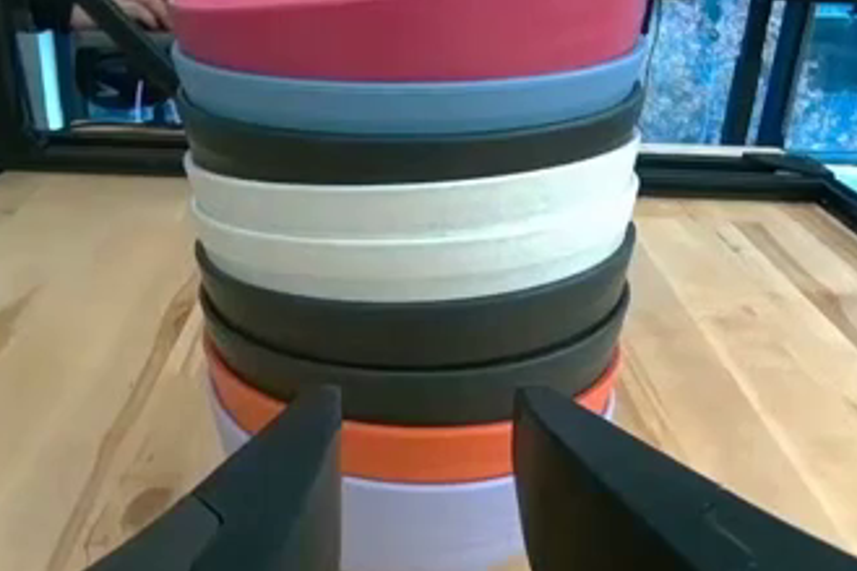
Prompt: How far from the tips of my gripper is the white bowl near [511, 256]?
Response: 0.126 m

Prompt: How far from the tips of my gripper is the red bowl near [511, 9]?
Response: 0.126 m

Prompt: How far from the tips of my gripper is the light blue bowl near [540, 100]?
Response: 0.127 m

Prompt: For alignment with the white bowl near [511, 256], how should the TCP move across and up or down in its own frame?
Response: right: 0.032 m and down: 0.020 m

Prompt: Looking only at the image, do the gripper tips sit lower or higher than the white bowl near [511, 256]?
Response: lower

